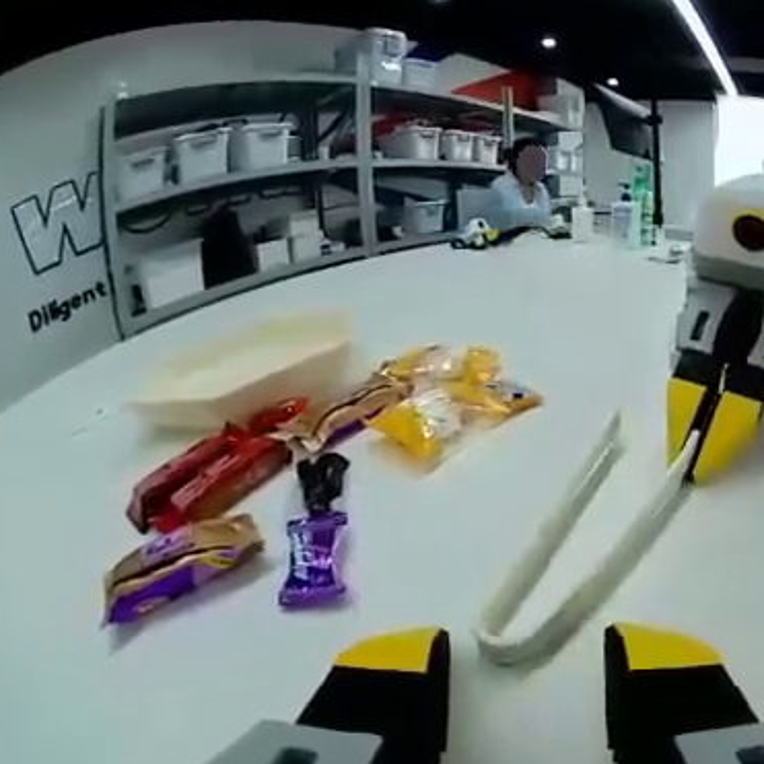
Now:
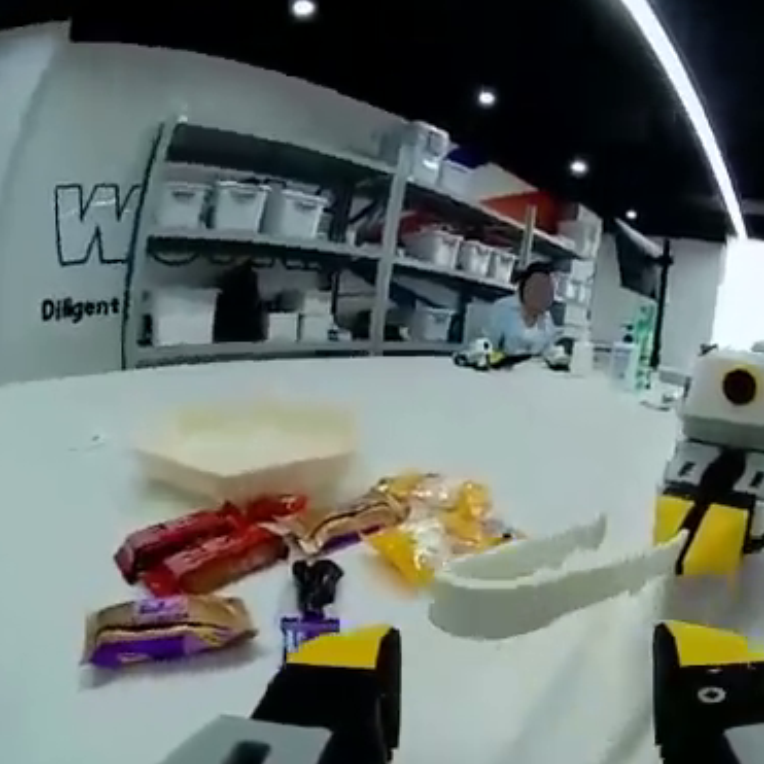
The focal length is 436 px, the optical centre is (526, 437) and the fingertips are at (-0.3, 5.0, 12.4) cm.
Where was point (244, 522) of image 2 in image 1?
[245, 437]
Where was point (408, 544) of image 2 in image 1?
[414, 418]
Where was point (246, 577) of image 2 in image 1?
[252, 492]
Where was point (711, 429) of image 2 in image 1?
[725, 269]
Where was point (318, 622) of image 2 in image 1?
[324, 519]
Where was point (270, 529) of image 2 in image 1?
[273, 437]
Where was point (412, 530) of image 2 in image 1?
[416, 403]
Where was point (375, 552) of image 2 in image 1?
[381, 435]
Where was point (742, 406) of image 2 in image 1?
[757, 252]
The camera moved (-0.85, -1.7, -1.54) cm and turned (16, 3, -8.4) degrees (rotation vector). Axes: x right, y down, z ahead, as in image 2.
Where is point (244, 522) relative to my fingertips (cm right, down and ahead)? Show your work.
Same point in image 1: (245, 437)
Lens distortion: too large to triangulate
Estimated depth ≈ 21.7 cm
Right of the camera ≈ -16.8 cm
Down from the camera ≈ 5.0 cm
Offset = (right, down, depth) − fingertips = (-16.8, 5.0, 21.7) − (-0.3, 5.0, 12.4) = (-16.5, 0.0, 9.3) cm
Between the fingers? no
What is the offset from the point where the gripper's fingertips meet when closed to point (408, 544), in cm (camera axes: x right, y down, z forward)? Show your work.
Same point in image 1: (414, 418)
Lens distortion: too large to triangulate
Estimated depth ≈ 22.9 cm
Right of the camera ≈ -6.5 cm
Down from the camera ≈ 5.9 cm
Offset = (right, down, depth) − fingertips = (-6.5, 5.9, 22.9) − (-0.3, 5.0, 12.4) = (-6.2, 0.9, 10.5) cm
Between the fingers? no
